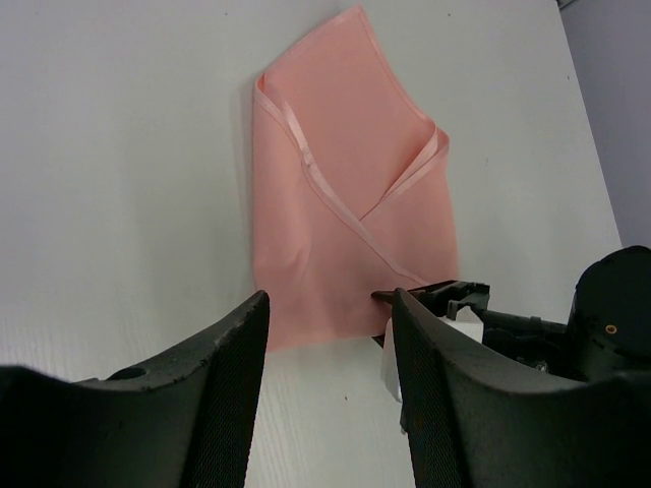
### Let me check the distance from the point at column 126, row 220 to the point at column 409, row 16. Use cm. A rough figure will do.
about 40 centimeters

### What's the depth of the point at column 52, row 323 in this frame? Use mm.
about 259 millimeters

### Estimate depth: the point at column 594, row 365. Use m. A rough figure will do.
about 0.20 meters

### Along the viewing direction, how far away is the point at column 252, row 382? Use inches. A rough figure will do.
about 5 inches

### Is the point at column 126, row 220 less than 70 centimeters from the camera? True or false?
true

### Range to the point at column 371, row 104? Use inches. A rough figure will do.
about 17 inches

